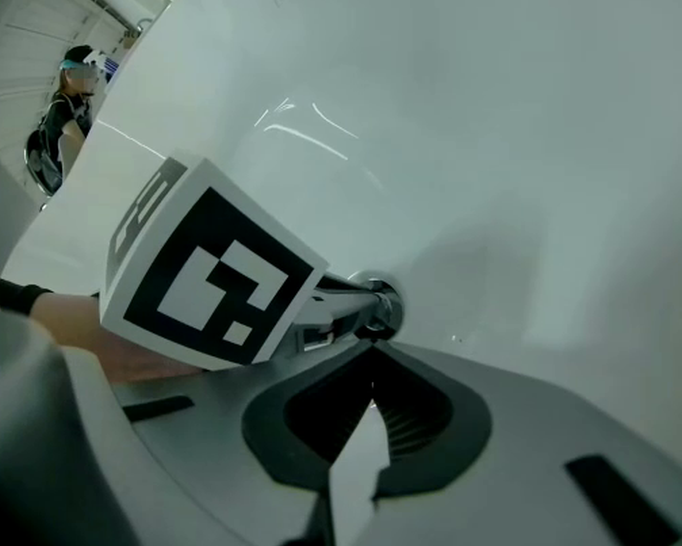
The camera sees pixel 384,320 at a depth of 205 mm.
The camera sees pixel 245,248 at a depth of 83 mm.
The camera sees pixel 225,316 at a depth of 86 mm.
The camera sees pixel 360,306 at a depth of 175 mm.
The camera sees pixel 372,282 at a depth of 218 mm.
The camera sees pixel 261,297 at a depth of 93 mm.
